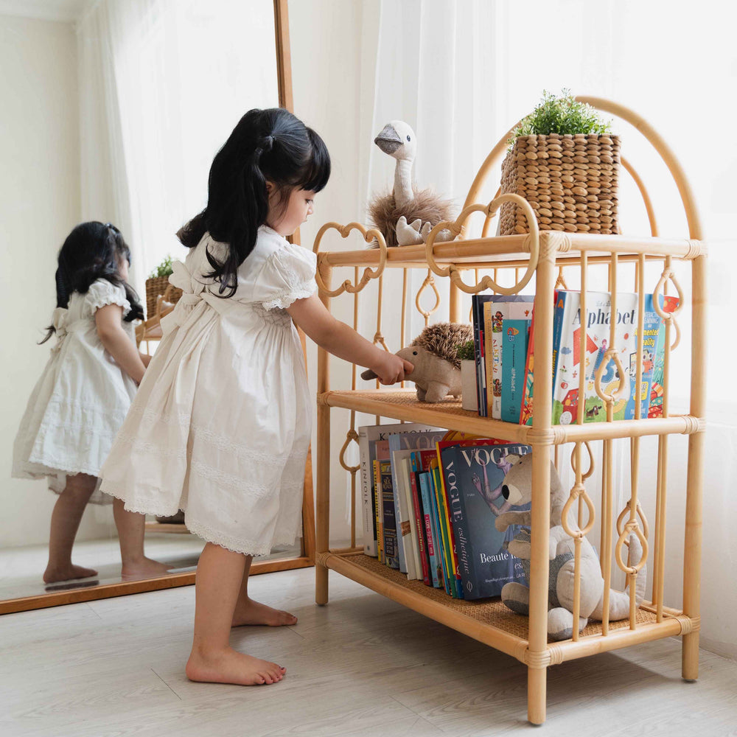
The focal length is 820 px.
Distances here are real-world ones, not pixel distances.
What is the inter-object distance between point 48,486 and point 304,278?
2.72 ft

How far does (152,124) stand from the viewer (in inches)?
74.0

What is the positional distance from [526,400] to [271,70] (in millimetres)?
1242

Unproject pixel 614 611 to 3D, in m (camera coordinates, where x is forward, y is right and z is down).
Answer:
(1.28, 0.38, 0.38)

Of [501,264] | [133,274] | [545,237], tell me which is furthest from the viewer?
[133,274]

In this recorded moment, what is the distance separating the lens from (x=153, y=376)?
1444 millimetres

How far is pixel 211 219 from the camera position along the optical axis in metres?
1.38

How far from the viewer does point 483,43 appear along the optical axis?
174 centimetres

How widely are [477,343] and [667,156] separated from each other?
16.0 inches

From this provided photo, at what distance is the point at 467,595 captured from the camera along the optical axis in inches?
53.7

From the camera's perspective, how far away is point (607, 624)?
121 cm

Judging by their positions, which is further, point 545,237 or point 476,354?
point 476,354

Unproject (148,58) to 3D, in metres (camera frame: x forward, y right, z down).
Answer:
(1.87, -0.50, -0.71)

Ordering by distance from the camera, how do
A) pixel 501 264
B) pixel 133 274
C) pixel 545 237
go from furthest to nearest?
pixel 133 274, pixel 501 264, pixel 545 237

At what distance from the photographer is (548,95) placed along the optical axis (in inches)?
51.9

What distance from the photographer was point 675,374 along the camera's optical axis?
1.45 metres

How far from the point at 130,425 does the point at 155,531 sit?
1.86ft

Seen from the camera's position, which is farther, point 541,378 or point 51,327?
point 51,327

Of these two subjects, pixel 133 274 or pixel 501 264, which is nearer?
pixel 501 264

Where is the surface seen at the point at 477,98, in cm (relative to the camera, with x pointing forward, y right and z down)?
(176, 24, -58)

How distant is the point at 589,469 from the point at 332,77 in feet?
4.40

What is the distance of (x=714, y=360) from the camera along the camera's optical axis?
1365 millimetres

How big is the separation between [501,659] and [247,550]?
1.55 ft
